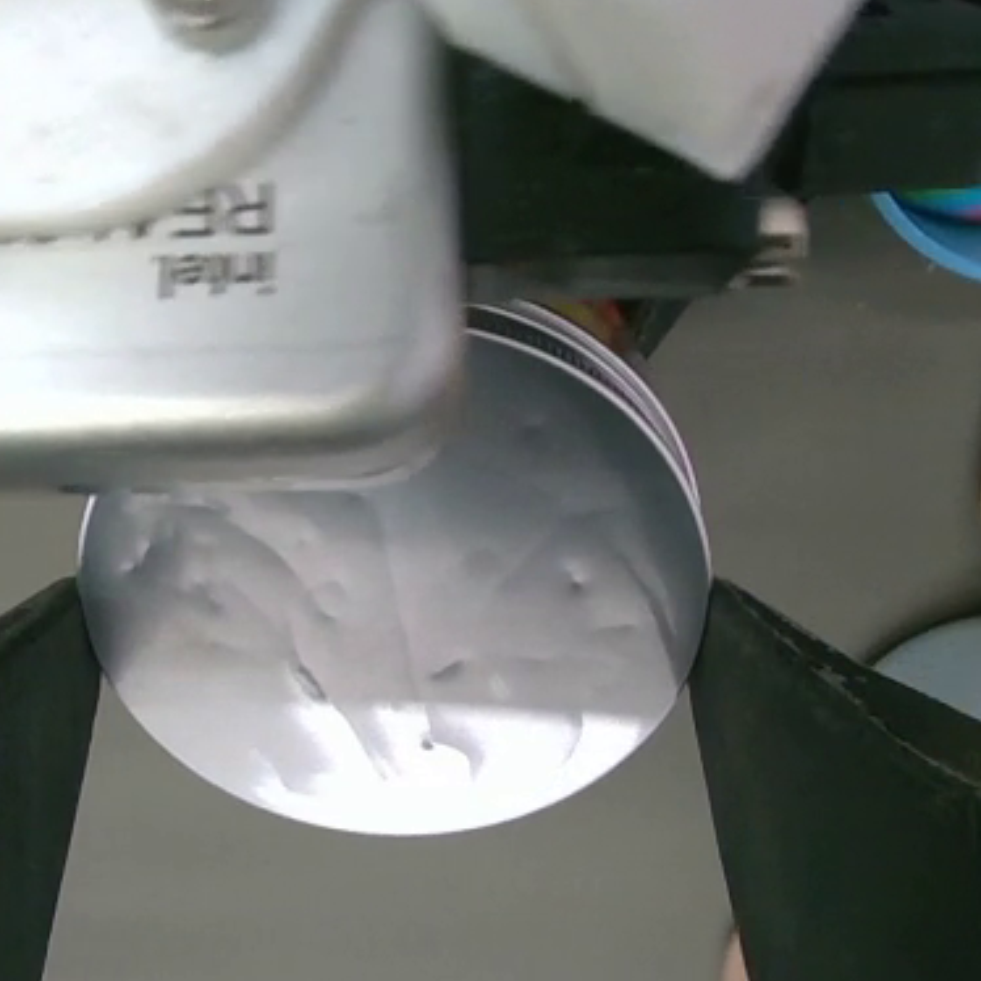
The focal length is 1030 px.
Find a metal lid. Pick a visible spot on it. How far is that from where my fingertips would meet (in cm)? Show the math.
Where the fingertips would meet: pixel (399, 599), depth ≈ 14.9 cm
Metal lid: pixel (428, 654), depth ≈ 13.9 cm
Ahead = object depth − fingertip depth = 13.9 − 14.9 = -1.0 cm
Right of the fingertips ≈ 0.4 cm
Down from the fingertips ≈ 0.6 cm
Total distance = √(ahead² + right² + down²) = √((-1.0)² + 0.4² + 0.6²) = 1.2 cm
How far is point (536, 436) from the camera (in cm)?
12.8
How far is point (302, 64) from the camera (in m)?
0.044
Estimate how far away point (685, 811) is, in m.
0.300
